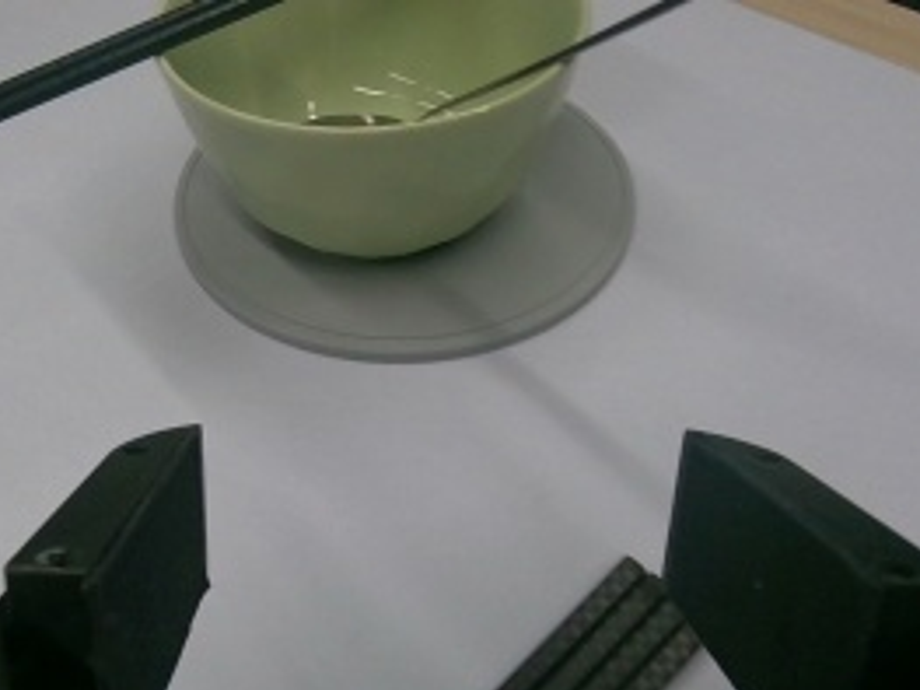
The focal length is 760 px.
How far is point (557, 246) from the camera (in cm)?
24.7
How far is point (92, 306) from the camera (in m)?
0.24
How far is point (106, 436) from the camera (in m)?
0.21
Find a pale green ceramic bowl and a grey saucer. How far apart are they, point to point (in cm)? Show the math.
Pale green ceramic bowl: pixel (376, 190), depth ≈ 19.6 cm
Grey saucer: pixel (449, 302), depth ≈ 23.4 cm
Gap in the image plane ≈ 3.3 cm
Depth gap = 23.4 − 19.6 = 3.8 cm
Total distance = √(gap in the image plane² + depth gap²) = √(3.3² + 3.8²) = 5.0 cm
